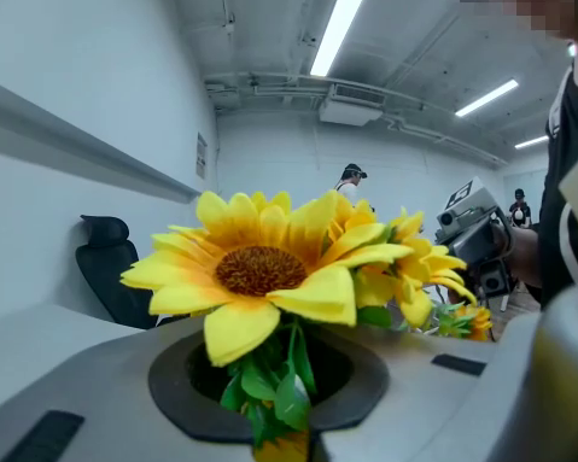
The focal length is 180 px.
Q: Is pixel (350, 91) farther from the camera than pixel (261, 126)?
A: Nope
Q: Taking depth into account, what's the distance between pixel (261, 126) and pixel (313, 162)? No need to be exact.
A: Roughly 1.1 m
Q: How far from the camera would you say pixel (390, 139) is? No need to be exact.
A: Roughly 3.2 m
